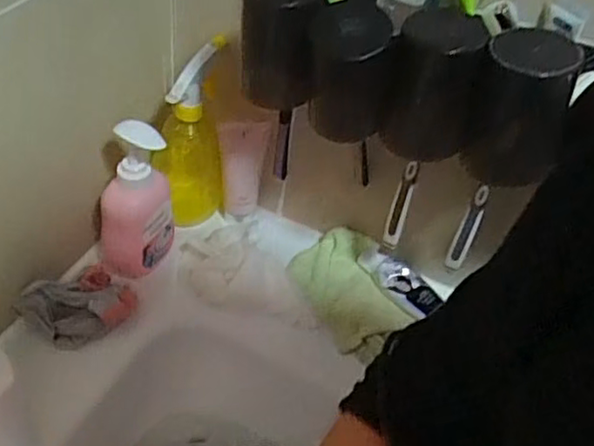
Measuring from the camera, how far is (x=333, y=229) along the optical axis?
0.778 meters

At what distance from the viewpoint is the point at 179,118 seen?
69.0 centimetres

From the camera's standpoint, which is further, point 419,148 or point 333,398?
point 333,398

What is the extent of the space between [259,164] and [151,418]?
295 millimetres

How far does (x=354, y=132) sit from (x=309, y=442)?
0.313m

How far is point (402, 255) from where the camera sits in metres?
0.738

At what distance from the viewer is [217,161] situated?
79.7 cm

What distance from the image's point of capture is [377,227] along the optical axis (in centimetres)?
75.0

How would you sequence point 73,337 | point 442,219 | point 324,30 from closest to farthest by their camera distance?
point 324,30 → point 73,337 → point 442,219

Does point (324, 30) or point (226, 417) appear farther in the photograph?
point (226, 417)

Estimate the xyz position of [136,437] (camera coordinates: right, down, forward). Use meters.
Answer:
(-0.161, 0.216, 0.649)

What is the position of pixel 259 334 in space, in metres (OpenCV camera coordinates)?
(-0.038, 0.117, 0.686)

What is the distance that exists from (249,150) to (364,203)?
137mm

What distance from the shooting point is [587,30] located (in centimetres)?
52.3

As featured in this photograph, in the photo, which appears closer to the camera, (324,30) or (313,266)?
(324,30)

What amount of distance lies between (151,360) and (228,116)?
27.6 cm

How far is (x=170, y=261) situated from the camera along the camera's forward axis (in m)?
0.727

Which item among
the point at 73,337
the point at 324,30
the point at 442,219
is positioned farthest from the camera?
the point at 442,219

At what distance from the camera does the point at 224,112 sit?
0.726 meters

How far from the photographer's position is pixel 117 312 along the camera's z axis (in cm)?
66.3

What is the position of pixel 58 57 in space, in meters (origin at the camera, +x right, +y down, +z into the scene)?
(-0.224, -0.157, 0.617)

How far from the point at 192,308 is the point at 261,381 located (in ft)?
0.340

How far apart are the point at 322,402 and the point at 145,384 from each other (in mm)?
183
